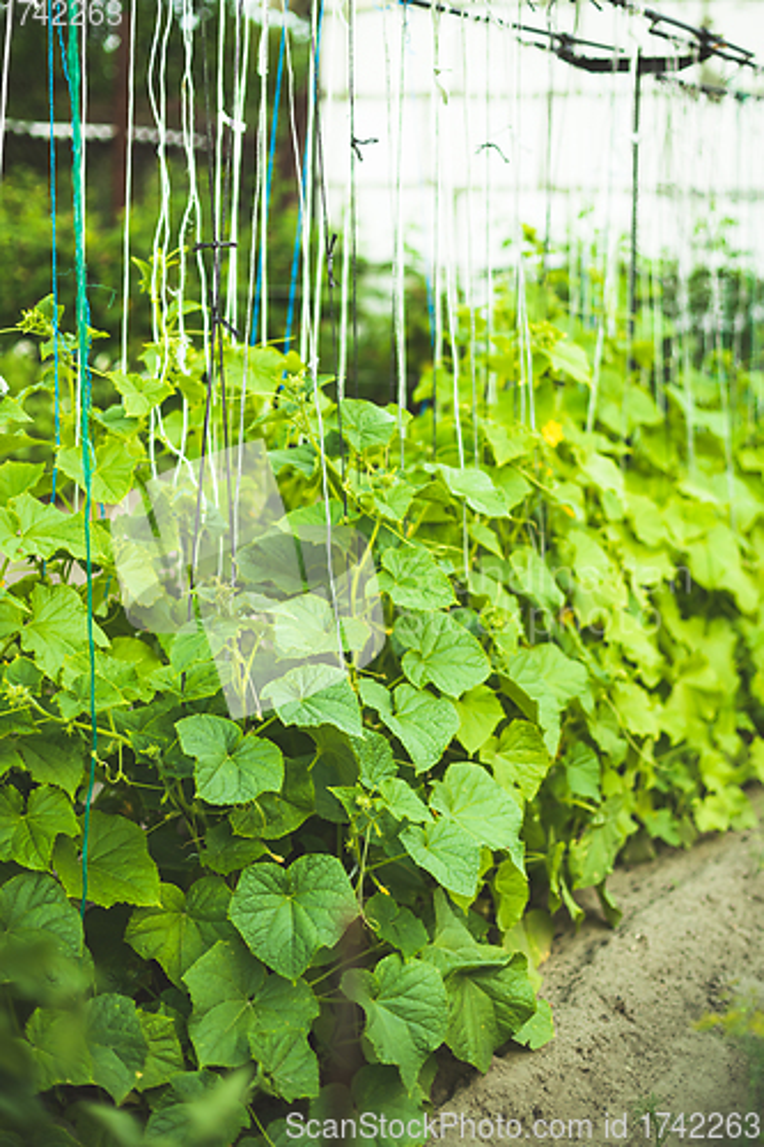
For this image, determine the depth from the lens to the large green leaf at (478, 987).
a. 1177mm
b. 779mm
a.
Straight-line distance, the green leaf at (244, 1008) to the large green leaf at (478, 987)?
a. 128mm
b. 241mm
b.
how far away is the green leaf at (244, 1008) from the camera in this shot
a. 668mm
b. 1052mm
b.
